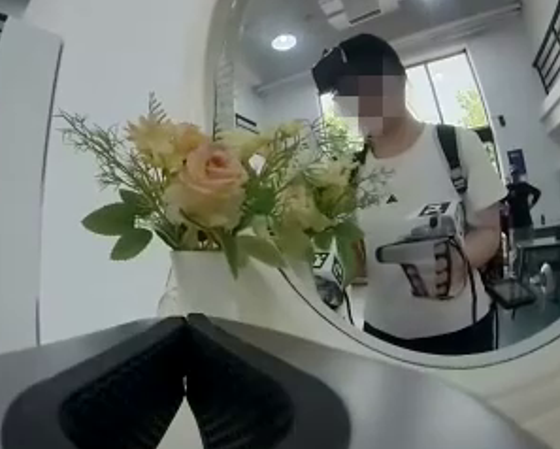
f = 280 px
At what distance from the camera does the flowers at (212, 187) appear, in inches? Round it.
7in or so.
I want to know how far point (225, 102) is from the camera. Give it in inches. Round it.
The depth is 13in.
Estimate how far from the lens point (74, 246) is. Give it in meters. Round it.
Approximately 0.59m.
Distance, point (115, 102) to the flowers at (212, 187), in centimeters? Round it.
Approximately 52cm.
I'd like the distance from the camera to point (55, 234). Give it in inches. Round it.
26in or so.
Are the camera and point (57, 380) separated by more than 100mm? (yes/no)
No
